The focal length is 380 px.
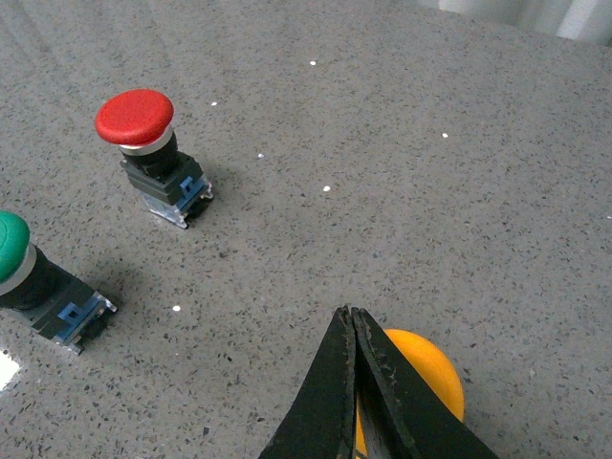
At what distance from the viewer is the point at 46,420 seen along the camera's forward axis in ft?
0.595

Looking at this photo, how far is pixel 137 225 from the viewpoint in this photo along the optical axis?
0.797 feet

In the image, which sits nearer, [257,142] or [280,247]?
[280,247]

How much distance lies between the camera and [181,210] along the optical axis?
0.225m

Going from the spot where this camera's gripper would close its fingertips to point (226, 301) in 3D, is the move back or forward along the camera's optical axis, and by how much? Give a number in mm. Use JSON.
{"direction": "forward", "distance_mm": 112}

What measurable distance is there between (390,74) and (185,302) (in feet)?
0.816

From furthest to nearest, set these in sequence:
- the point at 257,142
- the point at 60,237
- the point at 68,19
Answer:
the point at 68,19 > the point at 257,142 > the point at 60,237

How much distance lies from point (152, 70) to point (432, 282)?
30.0 cm

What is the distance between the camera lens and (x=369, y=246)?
228 mm

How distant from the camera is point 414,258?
0.730 feet

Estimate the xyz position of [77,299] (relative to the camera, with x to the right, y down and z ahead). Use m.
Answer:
(-0.109, 0.031, 0.180)

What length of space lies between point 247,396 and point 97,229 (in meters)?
0.146

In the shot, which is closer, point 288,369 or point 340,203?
point 288,369

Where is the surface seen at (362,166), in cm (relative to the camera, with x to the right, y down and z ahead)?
(3.9, -4.7, 26.4)

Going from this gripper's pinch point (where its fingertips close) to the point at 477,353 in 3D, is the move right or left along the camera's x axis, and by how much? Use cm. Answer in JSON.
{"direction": "right", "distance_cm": 7.8}

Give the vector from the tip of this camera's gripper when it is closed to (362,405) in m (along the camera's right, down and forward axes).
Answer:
(0.005, 0.015, -0.017)

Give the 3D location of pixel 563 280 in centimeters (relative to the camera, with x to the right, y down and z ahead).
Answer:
(14.4, 2.6, 21.1)

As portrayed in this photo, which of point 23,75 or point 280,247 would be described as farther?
point 23,75

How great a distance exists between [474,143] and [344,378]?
0.249 metres

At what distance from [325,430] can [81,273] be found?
0.214m

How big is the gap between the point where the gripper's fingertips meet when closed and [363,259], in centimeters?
12.6

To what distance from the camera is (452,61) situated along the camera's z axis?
0.329 m

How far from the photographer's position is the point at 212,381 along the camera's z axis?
0.618 feet

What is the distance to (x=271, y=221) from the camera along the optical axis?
242 mm

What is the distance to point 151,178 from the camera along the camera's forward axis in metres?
0.208

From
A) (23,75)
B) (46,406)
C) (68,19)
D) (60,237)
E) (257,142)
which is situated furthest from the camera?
(68,19)

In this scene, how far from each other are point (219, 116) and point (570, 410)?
28.9 centimetres
